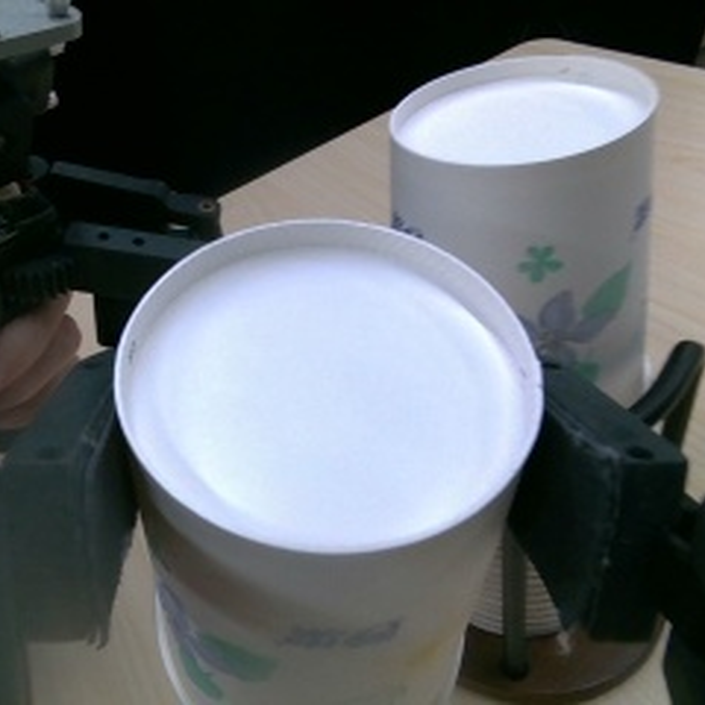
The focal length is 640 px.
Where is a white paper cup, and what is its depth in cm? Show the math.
Pixel: (327, 380)
Endpoints: (139, 462), (521, 462)
Span in the image = 521 - 139 = 382 px
Actual span ≈ 4.4 cm
Depth = focal length * actual span / span in the image = 640 * 4.4 / 382 = 7.4 cm
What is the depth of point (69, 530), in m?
0.068
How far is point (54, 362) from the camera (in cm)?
19.7
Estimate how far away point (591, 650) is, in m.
0.214
